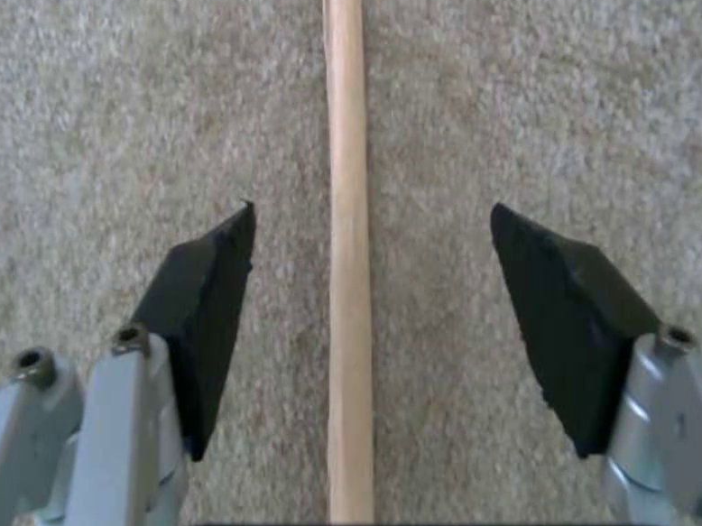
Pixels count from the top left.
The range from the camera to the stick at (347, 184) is 6 in.
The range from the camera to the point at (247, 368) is 6 in.
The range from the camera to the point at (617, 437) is 3 in.
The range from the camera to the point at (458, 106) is 6 in.
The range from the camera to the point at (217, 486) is 6 in.
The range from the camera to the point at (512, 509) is 5 in.
